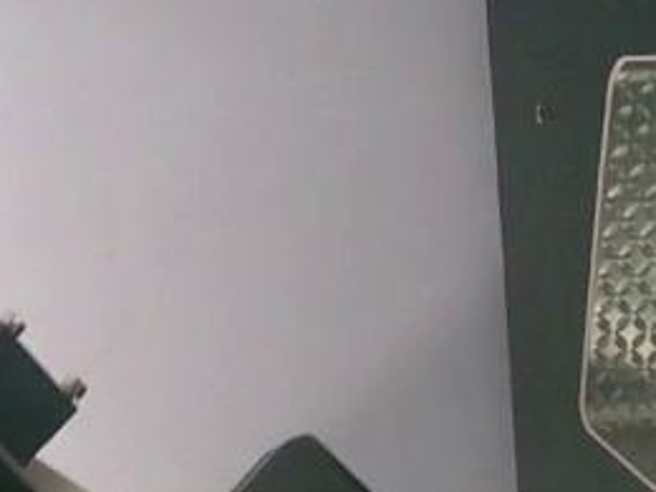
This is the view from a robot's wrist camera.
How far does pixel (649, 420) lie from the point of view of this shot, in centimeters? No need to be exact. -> 48 cm.
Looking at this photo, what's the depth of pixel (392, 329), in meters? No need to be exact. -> 0.78 m.
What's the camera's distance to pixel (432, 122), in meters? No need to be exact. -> 0.81 m.
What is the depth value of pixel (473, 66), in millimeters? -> 817 mm.
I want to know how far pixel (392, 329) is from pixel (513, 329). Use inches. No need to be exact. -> 4 in.
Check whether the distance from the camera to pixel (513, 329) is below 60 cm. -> No.
